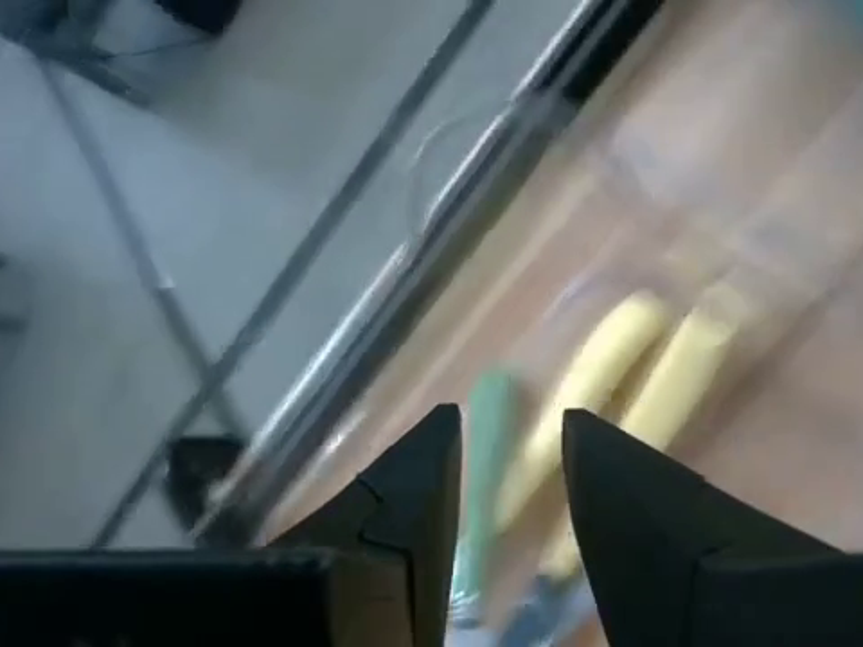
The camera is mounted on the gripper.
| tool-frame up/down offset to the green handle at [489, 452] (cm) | 7.9 down |
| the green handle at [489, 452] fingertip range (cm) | 14.4 |
